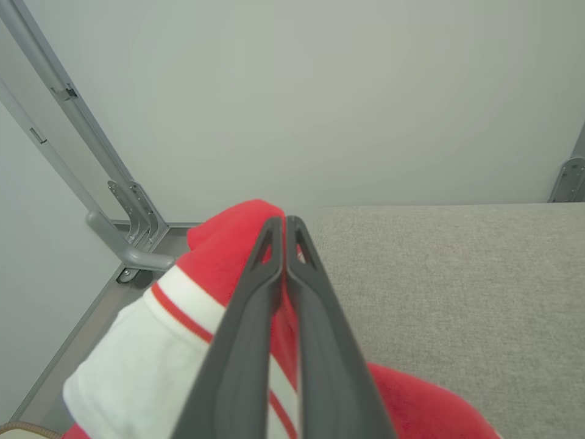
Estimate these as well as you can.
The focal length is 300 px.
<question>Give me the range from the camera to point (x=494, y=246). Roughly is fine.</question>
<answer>about 254 mm</answer>
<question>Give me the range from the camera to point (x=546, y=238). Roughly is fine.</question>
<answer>about 250 mm</answer>
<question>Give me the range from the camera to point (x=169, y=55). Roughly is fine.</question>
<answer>about 438 mm</answer>
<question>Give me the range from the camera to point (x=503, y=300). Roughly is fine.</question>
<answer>about 217 mm</answer>
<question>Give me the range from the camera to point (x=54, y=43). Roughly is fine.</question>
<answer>about 433 mm</answer>
